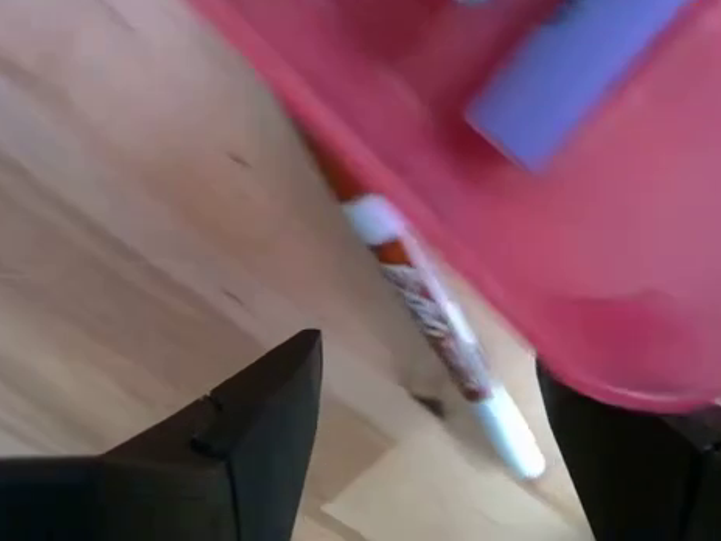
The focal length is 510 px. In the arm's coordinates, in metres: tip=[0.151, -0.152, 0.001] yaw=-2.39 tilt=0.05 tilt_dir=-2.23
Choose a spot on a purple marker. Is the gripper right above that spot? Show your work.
Purple marker: pixel (571, 59)
Where the gripper would land: (431, 326)
Error right in the image ≈ 0.019 m
Error up in the image ≈ 0.059 m
Image right, in the arm's axes = (cos(yaw), sin(yaw)) = (cos(-2.39), sin(-2.39)) = (-0.731, -0.683)
Image up, in the arm's axes = (-sin(yaw), cos(yaw)) = (0.683, -0.731)
Move = error right * image right + error up * image up = 0.019 * (-0.731, -0.683) + 0.059 * (0.683, -0.731) = (0.026, -0.056) m
New position = tip + move = (0.151, -0.152) + (0.026, -0.056) = (0.177, -0.208) m
Distance to move = sqrt(0.026^2 + (-0.056)^2) = 0.062 m
Lined up (within 0.02 m)? 0.062 >= 0.02, so no
